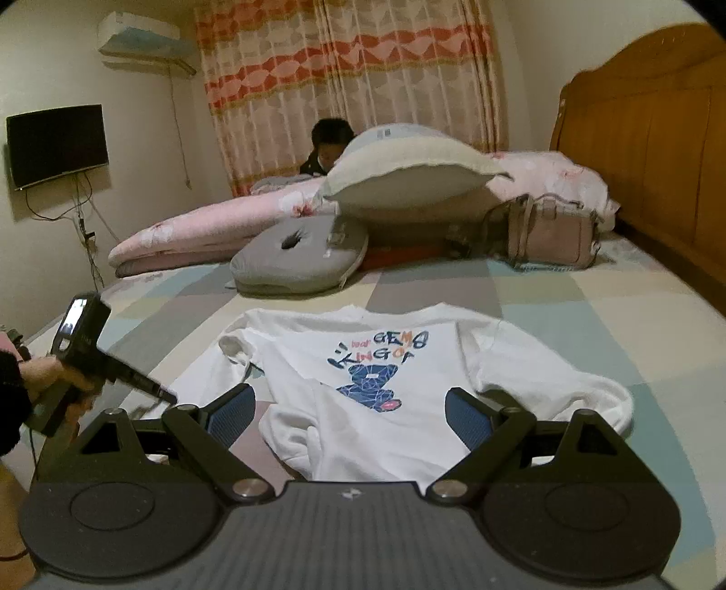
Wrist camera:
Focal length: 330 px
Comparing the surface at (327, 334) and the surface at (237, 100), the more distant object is the surface at (237, 100).
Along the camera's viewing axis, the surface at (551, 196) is 64 centimetres out.
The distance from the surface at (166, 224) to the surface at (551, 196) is 126 centimetres.
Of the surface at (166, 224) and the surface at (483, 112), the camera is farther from the surface at (483, 112).
